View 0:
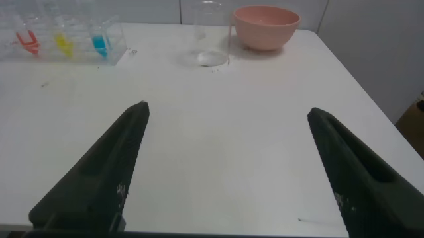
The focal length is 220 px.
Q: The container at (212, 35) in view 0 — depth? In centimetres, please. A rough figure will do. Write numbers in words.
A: Fifty-seven centimetres.
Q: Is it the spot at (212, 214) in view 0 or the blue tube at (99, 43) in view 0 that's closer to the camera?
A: The spot at (212, 214) in view 0.
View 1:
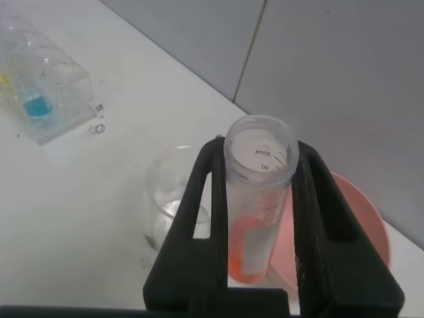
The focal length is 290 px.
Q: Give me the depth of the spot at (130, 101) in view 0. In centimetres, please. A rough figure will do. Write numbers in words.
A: Thirty-five centimetres.
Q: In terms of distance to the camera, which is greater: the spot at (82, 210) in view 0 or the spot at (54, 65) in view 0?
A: The spot at (54, 65) in view 0.
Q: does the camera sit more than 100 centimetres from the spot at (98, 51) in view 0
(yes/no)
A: No.
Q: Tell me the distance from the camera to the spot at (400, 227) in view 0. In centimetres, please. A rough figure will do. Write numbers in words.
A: Six centimetres.
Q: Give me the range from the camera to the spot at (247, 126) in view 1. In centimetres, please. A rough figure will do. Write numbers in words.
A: Twelve centimetres.
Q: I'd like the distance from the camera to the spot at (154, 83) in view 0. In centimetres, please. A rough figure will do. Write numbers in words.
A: Forty centimetres.
